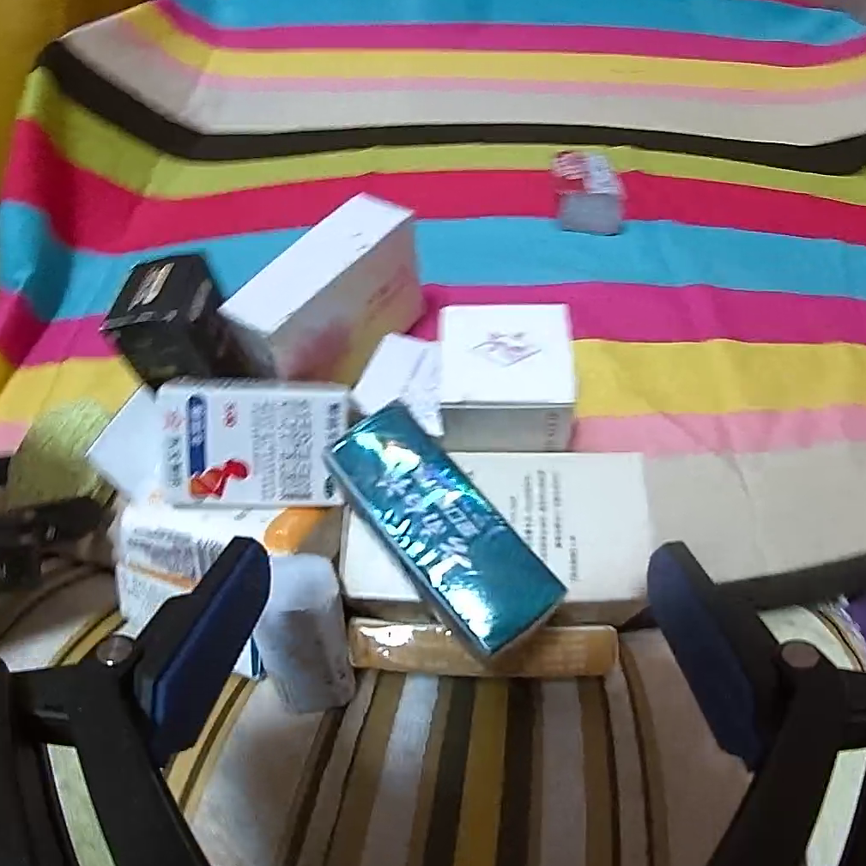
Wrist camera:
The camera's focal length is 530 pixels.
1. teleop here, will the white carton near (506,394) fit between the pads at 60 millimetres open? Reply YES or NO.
YES
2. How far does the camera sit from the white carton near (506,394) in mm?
151 millimetres
